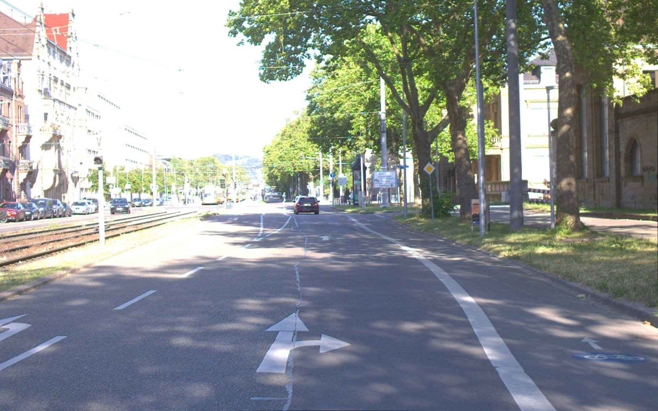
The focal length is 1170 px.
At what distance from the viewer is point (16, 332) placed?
13774 mm

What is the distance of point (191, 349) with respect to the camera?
12.2m

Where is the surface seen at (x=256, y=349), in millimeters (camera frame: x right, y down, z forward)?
(-726, 1534, 12206)

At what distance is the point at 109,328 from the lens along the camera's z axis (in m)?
14.2

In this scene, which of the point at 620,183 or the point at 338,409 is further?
the point at 620,183

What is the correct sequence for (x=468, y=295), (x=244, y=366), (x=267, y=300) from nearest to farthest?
1. (x=244, y=366)
2. (x=267, y=300)
3. (x=468, y=295)

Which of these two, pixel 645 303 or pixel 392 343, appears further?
pixel 645 303

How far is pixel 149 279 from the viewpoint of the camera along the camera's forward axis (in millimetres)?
22323

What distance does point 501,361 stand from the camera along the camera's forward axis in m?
11.6

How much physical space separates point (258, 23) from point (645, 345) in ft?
125

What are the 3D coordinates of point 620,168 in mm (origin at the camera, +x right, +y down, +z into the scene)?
(14769, -1649, 59015)

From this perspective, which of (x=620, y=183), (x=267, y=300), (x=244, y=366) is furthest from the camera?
(x=620, y=183)

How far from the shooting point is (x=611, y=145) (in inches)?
2448

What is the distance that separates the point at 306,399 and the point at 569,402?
208 cm

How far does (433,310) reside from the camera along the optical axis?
1645cm

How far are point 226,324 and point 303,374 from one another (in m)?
4.05

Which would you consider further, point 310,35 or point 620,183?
point 620,183

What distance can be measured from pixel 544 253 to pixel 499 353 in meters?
16.0

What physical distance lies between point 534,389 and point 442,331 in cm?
408

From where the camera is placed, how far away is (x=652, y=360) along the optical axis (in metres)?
11.9

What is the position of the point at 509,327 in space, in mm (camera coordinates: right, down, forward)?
(2248, 1550, 14449)

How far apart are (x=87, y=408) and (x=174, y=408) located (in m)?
0.66

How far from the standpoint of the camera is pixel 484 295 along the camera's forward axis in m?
19.1
